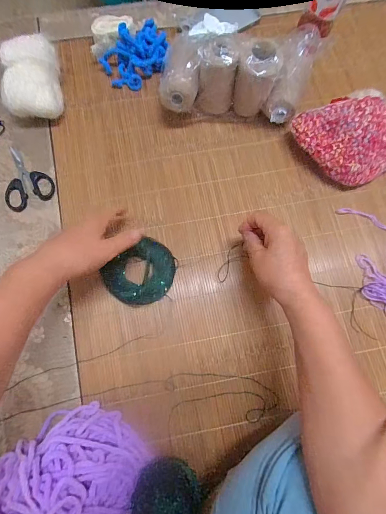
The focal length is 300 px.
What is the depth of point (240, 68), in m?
0.417
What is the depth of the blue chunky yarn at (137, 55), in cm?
51.2
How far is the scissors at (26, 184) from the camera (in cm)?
47.9
